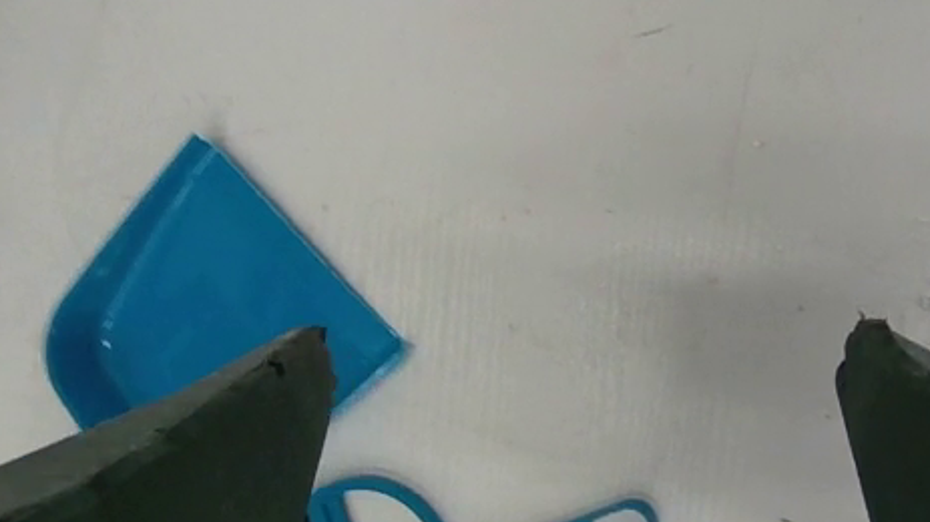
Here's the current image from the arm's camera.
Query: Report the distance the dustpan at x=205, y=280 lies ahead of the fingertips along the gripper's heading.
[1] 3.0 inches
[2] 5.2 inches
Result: [2]
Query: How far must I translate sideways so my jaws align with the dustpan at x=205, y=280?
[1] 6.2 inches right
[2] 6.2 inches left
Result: [2]
